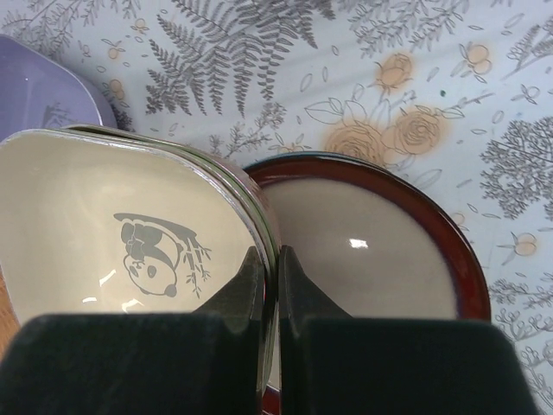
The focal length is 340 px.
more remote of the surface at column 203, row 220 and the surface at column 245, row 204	The surface at column 203, row 220.
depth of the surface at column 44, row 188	16.7 centimeters.
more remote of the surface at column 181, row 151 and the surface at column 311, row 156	The surface at column 311, row 156.
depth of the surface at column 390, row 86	20.9 centimeters.
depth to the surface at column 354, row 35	20.8 centimeters.
